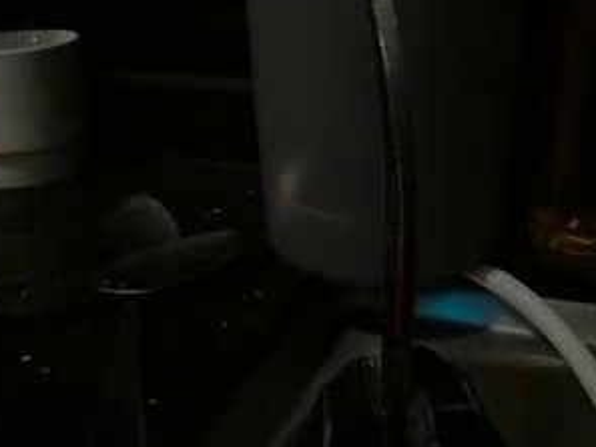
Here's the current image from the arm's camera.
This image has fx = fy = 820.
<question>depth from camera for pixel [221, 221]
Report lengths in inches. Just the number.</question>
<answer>17.3</answer>
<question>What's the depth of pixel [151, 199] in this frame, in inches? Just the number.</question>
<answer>18.6</answer>
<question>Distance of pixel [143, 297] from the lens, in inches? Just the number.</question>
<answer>14.1</answer>
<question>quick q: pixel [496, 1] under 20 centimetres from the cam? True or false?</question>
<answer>false</answer>
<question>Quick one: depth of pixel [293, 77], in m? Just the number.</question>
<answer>0.323</answer>
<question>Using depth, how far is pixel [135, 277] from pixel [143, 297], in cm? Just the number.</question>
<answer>1.5</answer>
